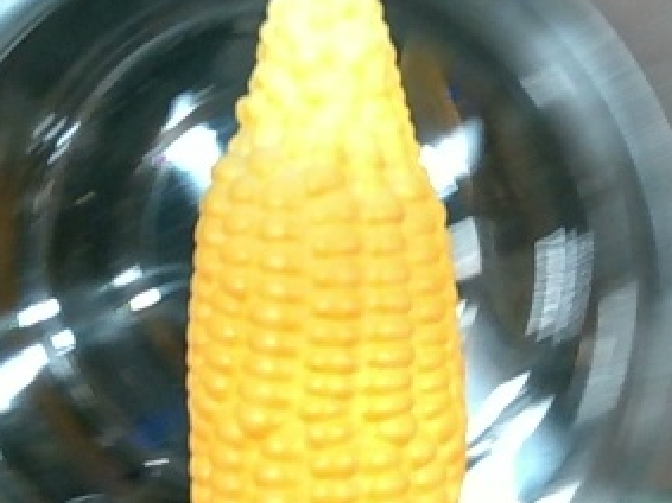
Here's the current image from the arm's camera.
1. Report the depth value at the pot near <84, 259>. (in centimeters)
around 33.6 cm
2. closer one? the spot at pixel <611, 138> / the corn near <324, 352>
the corn near <324, 352>
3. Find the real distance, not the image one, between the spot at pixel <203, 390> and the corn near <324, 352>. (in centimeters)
around 2.1 cm
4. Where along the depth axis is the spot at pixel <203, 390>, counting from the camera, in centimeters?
around 14.0 cm
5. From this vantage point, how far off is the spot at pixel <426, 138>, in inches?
around 12.1 in
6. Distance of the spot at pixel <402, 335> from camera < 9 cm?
no
